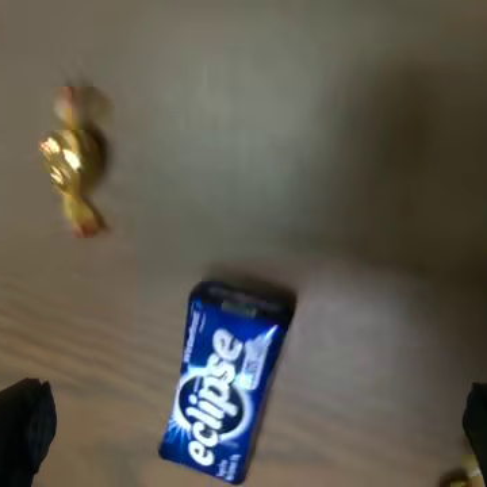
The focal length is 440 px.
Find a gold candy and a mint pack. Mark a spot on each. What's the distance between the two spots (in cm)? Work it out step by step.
Gold candy: at (75, 163), depth ≈ 17.0 cm
Mint pack: at (227, 383), depth ≈ 16.9 cm
Difference across the image ≈ 10.3 cm
Depth difference = 17.0 - 16.9 = 0.1 cm
Distance = √(difference across the image² + depth difference²) = √(10.3² + 0.1²) = 10.3 cm
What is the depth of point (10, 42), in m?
0.175
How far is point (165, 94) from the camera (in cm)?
16.8
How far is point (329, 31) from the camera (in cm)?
15.3
